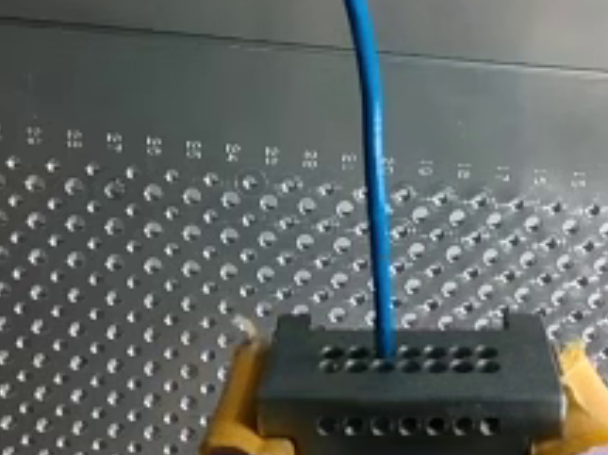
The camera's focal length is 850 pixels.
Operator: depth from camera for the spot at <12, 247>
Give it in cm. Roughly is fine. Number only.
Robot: 47
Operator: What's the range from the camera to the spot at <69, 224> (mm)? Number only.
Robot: 464
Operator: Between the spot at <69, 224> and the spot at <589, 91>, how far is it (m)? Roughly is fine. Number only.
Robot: 0.28
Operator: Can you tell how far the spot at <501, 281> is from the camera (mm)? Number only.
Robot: 450
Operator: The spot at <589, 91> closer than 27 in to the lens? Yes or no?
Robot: Yes
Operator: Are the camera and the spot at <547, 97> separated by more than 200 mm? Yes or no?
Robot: Yes
